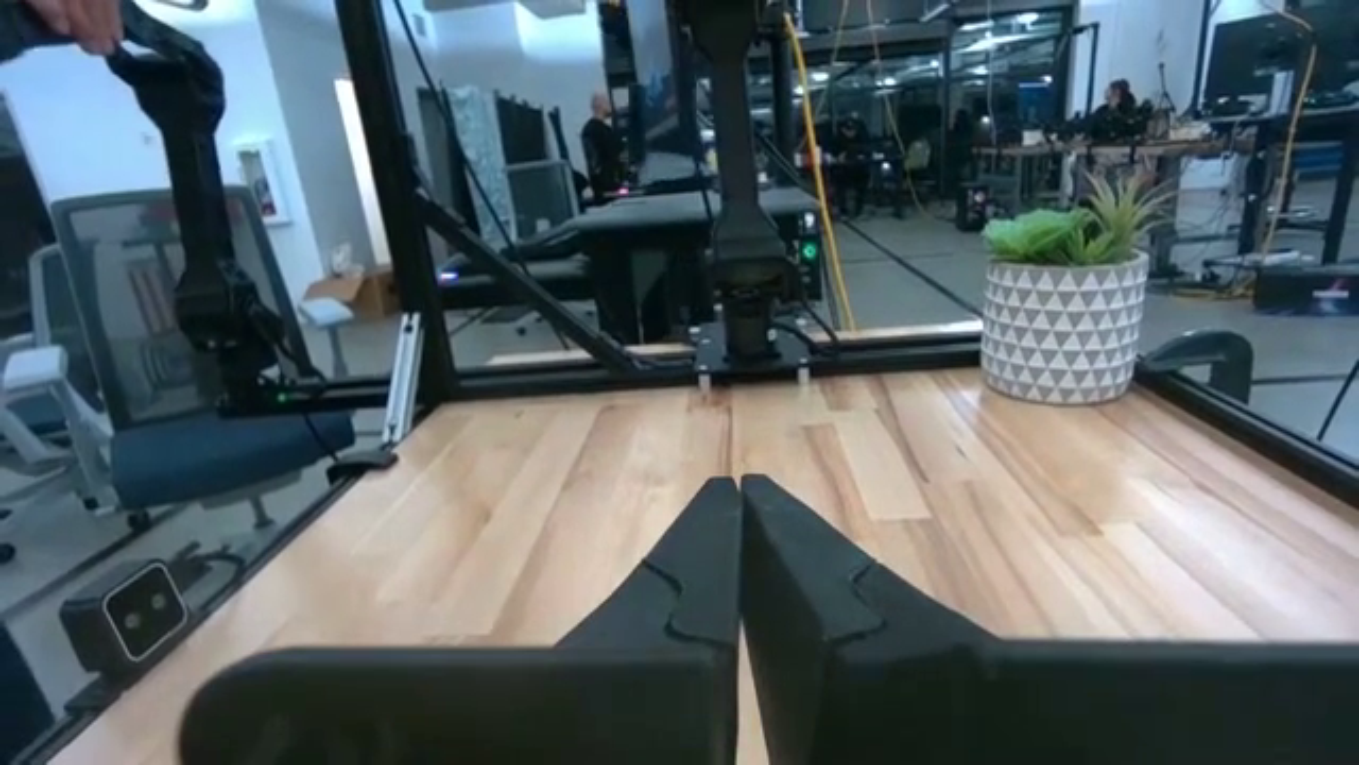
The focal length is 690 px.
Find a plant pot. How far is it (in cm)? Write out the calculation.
Location: (1064, 311)
Endpoints: (1064, 268), (1064, 402)
Size in the image = 402 - 268 = 134 px
Actual size ~ 12.0 cm
Depth = focal length * actual size / size in the image = 690 * 12.0 / 134 = 61.8 cm
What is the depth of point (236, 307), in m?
0.779
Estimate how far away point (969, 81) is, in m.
5.593
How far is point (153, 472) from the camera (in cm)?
146.1
